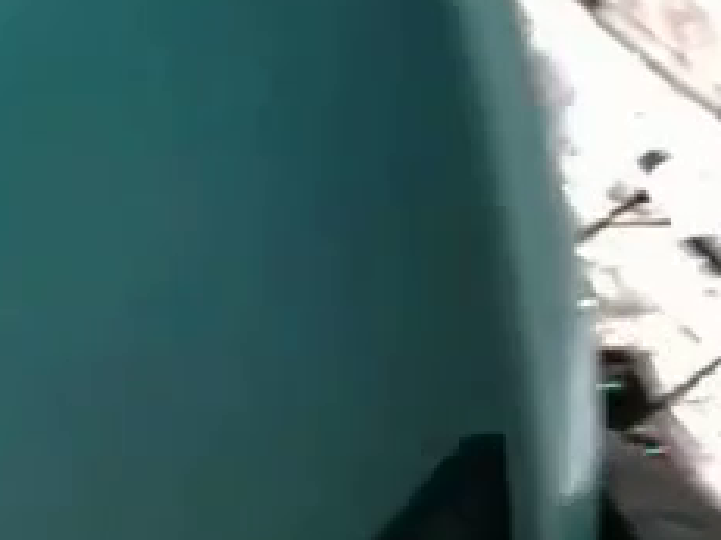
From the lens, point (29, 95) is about 18.4 centimetres away.
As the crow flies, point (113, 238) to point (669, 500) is 11.0 centimetres.
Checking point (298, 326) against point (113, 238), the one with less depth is point (298, 326).
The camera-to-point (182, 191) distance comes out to 16.0 centimetres.
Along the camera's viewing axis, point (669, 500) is 8.6 centimetres out.
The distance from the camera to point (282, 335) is 14.5 centimetres.
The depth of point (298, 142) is 14.4 centimetres.
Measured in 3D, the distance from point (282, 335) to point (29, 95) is 7.3 centimetres.
